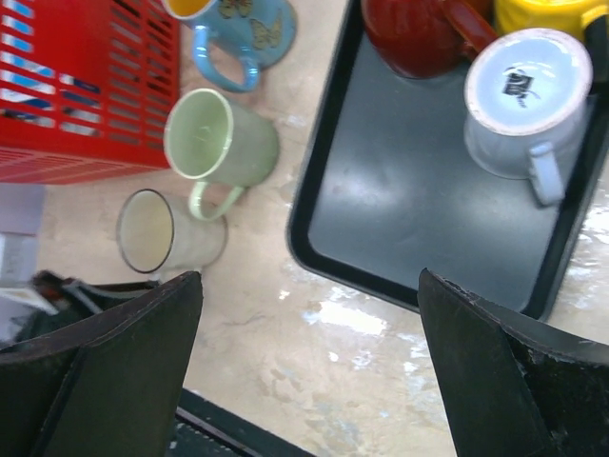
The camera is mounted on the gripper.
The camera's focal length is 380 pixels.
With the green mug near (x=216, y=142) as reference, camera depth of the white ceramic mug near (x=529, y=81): closer.
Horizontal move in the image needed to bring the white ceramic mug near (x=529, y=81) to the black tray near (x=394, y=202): left.
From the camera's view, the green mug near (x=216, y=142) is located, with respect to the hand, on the left.
